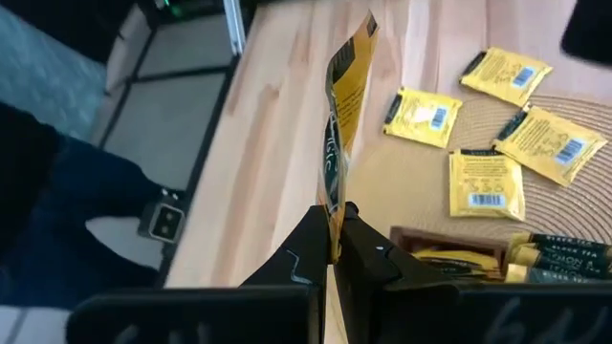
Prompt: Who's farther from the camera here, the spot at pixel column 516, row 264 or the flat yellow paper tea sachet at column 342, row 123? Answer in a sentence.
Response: The spot at pixel column 516, row 264, it's more distant.

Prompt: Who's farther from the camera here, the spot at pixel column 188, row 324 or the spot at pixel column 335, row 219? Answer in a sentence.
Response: The spot at pixel column 335, row 219, it's more distant.

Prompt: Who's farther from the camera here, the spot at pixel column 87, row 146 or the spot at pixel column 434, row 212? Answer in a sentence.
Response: The spot at pixel column 87, row 146, it's more distant.

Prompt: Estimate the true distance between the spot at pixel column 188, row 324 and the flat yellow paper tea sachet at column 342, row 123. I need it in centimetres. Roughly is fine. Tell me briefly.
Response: 6 cm

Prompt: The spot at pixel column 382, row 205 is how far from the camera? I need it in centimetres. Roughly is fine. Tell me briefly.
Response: Somewhere near 35 cm.

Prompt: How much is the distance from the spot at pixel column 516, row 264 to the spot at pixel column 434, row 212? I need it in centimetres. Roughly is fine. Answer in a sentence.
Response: My estimate is 10 cm.

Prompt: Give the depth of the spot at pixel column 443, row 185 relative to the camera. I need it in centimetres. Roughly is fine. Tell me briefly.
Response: Close to 33 cm.

